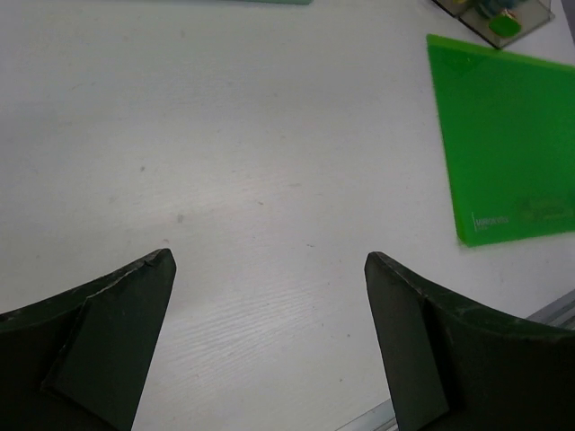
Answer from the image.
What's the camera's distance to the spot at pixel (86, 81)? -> approx. 24.3 cm
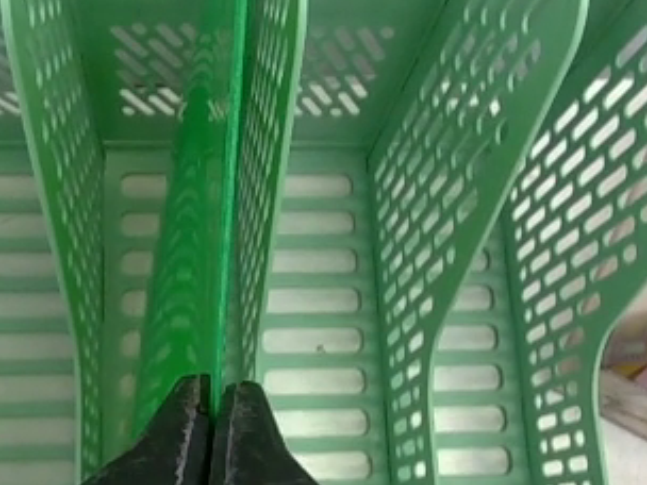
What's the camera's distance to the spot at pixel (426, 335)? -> approx. 38.9 cm
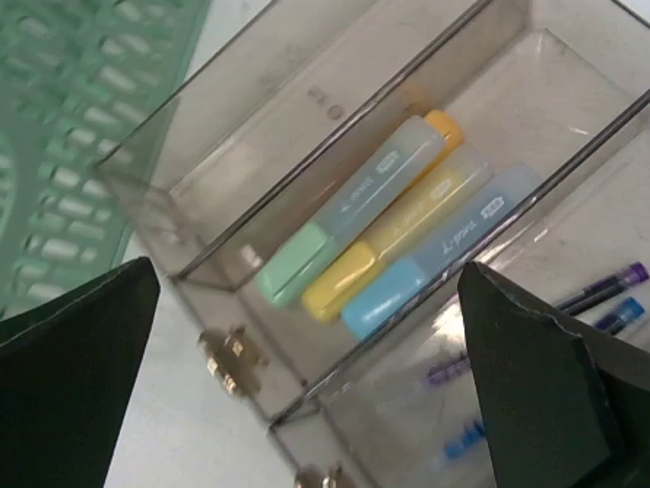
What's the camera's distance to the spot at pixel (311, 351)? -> approx. 30.5 cm
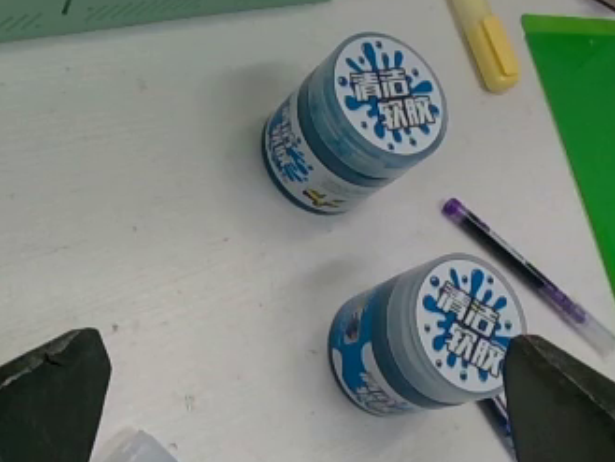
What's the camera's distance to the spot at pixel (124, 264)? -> approx. 32.3 cm
